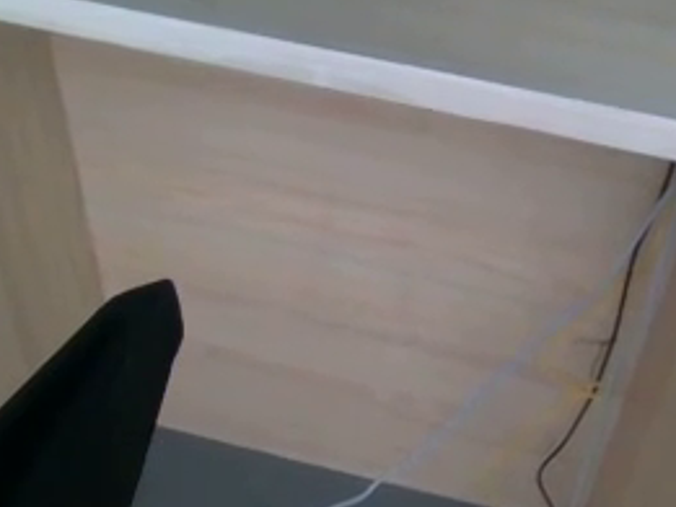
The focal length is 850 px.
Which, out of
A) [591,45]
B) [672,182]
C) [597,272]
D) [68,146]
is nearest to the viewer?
[591,45]

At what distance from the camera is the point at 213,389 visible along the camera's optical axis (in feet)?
4.208

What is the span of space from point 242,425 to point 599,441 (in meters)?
0.543

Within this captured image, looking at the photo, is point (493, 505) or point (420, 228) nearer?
point (420, 228)

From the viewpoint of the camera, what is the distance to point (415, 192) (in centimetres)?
96.3

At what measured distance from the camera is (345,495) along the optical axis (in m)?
1.273

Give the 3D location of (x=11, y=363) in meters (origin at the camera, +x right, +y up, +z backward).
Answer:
(-0.387, -0.135, -1.086)

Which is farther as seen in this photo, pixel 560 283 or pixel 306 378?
pixel 306 378

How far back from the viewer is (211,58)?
0.395 meters

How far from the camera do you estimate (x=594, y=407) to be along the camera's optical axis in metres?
1.049

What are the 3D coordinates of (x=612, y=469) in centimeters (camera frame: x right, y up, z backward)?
(32.5, -25.4, -96.5)

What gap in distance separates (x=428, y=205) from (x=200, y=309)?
1.261 ft

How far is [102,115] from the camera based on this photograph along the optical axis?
3.402 feet

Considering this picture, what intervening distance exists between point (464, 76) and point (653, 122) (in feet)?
0.262

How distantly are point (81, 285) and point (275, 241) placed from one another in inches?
11.29

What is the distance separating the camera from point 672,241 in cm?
86.8

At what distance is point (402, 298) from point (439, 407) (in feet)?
0.623

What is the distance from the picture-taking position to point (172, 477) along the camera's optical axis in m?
1.330

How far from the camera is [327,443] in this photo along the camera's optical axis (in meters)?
1.281

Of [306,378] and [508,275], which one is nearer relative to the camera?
[508,275]

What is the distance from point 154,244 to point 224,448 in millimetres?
385

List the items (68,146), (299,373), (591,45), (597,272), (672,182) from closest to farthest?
(591,45) < (672,182) < (597,272) < (68,146) < (299,373)

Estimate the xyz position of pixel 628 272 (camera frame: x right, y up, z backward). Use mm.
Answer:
(321, -20, -918)
